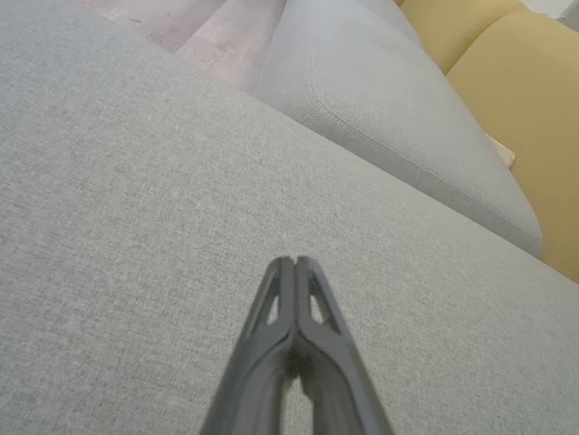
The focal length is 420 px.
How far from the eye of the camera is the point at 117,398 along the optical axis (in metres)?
0.152

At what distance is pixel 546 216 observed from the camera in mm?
854

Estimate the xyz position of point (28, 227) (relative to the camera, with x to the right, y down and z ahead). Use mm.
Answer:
(-113, 4, 180)

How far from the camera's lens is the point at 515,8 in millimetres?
1520

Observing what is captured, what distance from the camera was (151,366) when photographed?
6.53 inches

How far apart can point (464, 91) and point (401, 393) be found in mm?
1408

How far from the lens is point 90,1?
1.208 metres

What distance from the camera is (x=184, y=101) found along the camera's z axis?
1.077 ft

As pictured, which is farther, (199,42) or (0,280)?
(199,42)

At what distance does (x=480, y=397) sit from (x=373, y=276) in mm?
99

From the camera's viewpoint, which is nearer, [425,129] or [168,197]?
[168,197]

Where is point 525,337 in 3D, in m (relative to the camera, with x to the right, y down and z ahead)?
(0.191, 0.097, 0.330)

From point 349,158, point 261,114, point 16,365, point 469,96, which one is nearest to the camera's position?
point 16,365

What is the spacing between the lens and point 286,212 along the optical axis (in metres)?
0.283

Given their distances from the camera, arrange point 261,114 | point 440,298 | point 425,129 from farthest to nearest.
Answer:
point 425,129 > point 261,114 > point 440,298

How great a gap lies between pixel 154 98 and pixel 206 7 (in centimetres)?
161.9

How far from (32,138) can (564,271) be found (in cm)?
86.3

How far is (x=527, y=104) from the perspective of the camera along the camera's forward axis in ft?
3.587

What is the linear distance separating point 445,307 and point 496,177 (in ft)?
1.887

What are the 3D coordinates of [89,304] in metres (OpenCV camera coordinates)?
(-0.082, 0.036, 0.170)

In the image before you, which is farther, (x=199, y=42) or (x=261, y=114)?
(x=199, y=42)

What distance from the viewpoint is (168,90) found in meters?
0.329

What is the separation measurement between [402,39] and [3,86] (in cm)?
123.4
